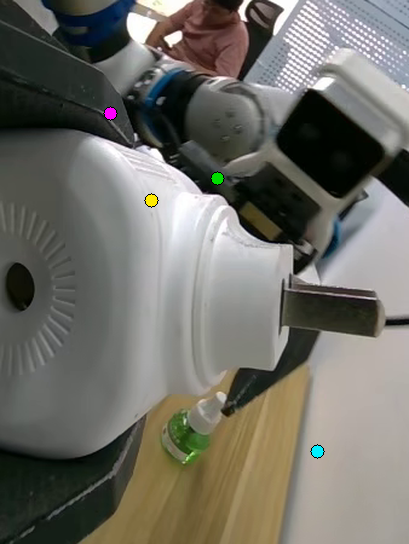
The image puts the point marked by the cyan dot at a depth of 522 millimetres.
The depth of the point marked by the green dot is 210 millimetres.
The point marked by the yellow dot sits 74 millimetres from the camera.
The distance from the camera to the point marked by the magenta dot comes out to 81 millimetres.
